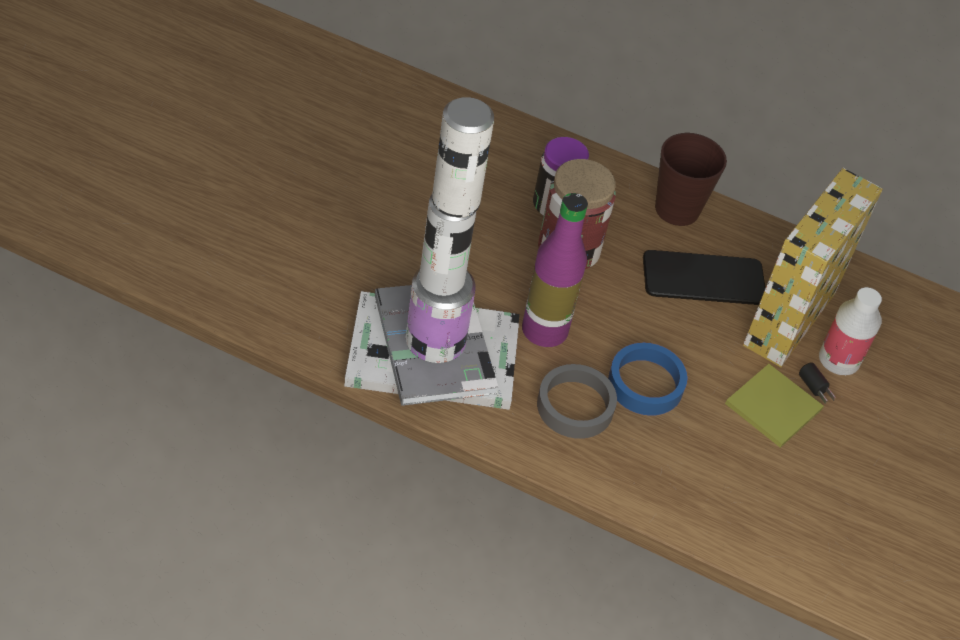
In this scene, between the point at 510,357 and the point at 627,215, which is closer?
the point at 510,357

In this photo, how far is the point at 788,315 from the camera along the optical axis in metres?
1.851

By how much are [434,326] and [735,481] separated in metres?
0.404

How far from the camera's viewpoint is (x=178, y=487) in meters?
2.487

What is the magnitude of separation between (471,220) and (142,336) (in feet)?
3.898

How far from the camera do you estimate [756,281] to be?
6.545 ft

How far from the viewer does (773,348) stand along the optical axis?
190.2cm

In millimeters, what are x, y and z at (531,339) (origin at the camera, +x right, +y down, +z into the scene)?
(65, 24, 1892)

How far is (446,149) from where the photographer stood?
5.132 ft

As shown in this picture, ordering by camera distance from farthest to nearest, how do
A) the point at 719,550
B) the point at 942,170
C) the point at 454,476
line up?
1. the point at 942,170
2. the point at 454,476
3. the point at 719,550

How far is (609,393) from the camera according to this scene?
182.7 cm

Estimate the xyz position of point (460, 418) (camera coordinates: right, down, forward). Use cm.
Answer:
(-2.3, 11.8, 180.8)

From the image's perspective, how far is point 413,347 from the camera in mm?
1808

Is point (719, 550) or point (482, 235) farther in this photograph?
point (482, 235)

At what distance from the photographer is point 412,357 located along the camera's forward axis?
1818 mm

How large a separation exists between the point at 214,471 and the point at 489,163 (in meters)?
0.780

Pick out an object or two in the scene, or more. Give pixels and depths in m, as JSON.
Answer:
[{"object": "bottle", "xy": [852, 333], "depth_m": 1.859}, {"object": "box", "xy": [811, 266], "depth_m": 1.779}]

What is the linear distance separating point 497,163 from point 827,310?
1.609 ft
